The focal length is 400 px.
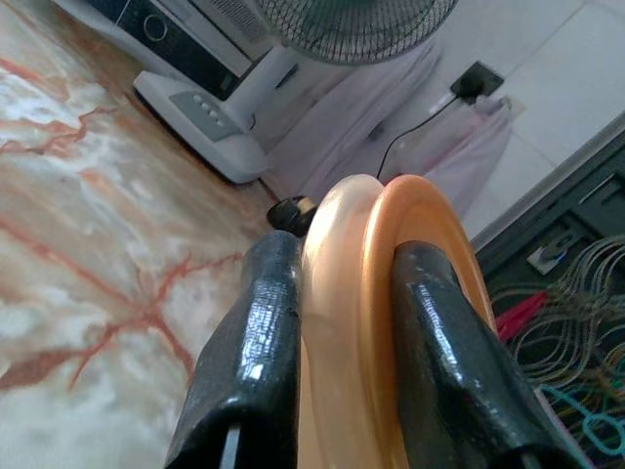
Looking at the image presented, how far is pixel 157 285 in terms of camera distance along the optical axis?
29.5 cm

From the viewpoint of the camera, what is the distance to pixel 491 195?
0.79m

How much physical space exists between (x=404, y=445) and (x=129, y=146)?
1.449 feet

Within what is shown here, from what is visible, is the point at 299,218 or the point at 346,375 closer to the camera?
the point at 346,375

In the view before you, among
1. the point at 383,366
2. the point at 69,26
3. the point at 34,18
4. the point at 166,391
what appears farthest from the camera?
the point at 69,26

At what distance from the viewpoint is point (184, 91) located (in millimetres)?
605

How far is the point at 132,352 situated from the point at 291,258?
190 millimetres

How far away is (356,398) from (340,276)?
2.5 cm

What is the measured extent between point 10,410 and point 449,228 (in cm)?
19.6

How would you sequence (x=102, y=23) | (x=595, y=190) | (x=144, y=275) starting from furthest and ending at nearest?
1. (x=595, y=190)
2. (x=102, y=23)
3. (x=144, y=275)

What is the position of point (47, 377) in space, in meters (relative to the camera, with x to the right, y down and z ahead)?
(-0.127, 0.070, 0.183)

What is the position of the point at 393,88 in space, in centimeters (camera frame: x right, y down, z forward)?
(16.3, -30.3, 83.6)

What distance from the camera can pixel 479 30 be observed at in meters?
0.86

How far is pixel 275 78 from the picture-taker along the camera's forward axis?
0.68 m

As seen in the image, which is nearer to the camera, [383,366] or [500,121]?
[383,366]

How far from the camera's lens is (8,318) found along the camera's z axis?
0.622 feet

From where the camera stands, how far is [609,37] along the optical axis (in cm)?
78.3

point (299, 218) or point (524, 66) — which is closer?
point (299, 218)

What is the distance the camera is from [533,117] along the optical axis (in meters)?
0.80

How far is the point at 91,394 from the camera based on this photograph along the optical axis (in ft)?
0.64

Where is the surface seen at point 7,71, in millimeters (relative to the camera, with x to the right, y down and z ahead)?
(-278, -143, 351)

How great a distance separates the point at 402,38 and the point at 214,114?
31.8cm

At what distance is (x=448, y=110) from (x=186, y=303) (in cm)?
71.5
